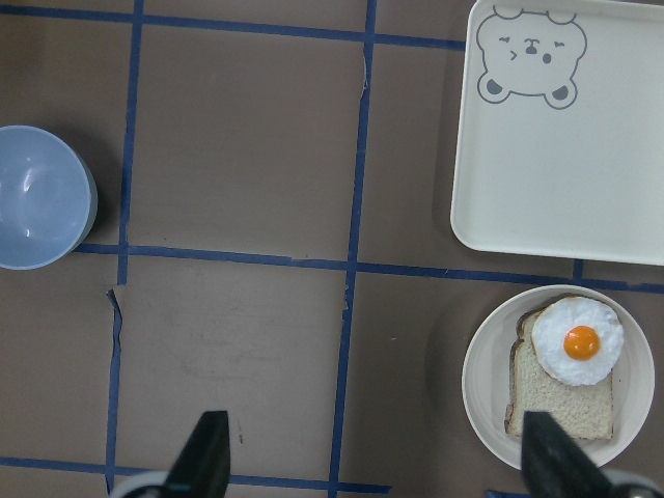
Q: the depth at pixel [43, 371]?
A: 19.9 inches
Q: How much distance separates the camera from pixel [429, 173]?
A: 19.8 inches
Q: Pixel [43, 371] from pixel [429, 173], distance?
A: 18.0 inches
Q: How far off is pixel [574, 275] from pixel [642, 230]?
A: 3.4 inches
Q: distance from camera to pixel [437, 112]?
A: 19.7 inches
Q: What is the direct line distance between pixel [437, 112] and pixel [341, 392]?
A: 12.3 inches
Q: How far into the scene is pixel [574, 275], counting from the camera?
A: 20.0 inches
